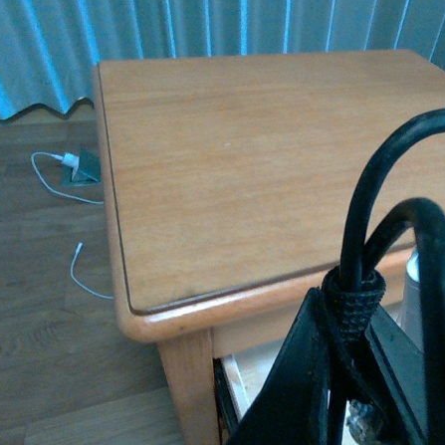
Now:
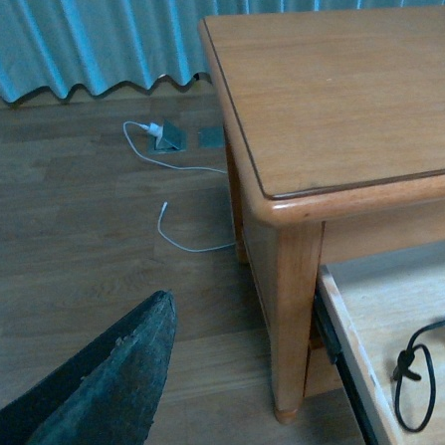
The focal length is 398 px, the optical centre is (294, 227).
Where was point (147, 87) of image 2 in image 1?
[63, 111]
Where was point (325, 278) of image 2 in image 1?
[227, 365]
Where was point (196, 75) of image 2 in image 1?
hidden
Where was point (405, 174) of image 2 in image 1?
[296, 270]
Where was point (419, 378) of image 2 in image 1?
out of view
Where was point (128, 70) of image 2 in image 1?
[41, 92]
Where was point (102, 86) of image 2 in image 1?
[9, 109]
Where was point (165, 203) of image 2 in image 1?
[80, 243]
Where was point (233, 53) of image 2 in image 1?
[125, 109]
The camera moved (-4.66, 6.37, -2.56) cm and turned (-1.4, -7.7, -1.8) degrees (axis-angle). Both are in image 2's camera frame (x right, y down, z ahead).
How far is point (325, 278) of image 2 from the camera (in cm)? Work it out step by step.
In image 1: (227, 365)
Lens distortion: small
Corrected for the turn = (227, 365) rotated by (1.4, 7.7, 1.8) degrees = (277, 351)
Shift in y = 351 - 278 = 73 px
Pixels from centre = 351 - 227 = 124 px
Depth = (focal length × move down - pixels from centre × move ahead) / shift = (398 × 6.37 - 124 × (-2.56)) / 73 = (2535.26 - (-317.44)) / 73 = 2852.7 / 73 = 39.1 cm
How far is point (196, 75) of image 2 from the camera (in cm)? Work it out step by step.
In image 1: hidden, so can't triangulate
Estimated depth ≈ 145.2 cm
